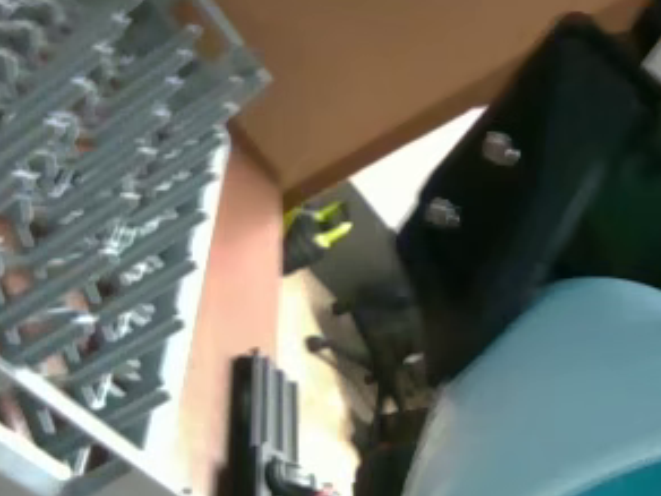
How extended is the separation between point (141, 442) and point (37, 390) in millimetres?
88

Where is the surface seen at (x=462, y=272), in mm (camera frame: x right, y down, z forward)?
(26, 5, 144)

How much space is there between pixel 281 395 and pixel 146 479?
29.7 centimetres

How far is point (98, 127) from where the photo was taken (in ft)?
1.853

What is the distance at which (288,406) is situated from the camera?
615 millimetres

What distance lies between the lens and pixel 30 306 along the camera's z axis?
1.301 feet

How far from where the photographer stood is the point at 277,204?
0.872m

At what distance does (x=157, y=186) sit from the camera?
57.3 centimetres

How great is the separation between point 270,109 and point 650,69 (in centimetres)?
72.2

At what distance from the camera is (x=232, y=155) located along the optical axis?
2.728 feet

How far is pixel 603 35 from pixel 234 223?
62.3 centimetres

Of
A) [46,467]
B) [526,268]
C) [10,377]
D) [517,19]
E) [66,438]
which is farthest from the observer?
[517,19]

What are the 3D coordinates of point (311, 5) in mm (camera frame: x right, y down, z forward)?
(-17, -246, 779)

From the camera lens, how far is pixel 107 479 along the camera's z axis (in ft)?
1.039

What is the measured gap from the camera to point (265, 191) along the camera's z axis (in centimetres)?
86.4

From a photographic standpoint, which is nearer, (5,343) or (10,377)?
(10,377)

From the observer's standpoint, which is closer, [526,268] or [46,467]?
[526,268]

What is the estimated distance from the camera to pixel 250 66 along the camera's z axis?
0.706m

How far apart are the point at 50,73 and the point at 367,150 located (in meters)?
0.439

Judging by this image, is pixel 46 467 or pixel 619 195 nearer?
pixel 619 195

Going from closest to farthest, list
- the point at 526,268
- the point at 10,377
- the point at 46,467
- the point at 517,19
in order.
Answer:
the point at 526,268 < the point at 10,377 < the point at 46,467 < the point at 517,19

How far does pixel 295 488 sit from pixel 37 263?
0.233 m

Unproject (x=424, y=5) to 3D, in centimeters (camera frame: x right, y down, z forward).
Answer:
(10.1, -25.3, 78.8)
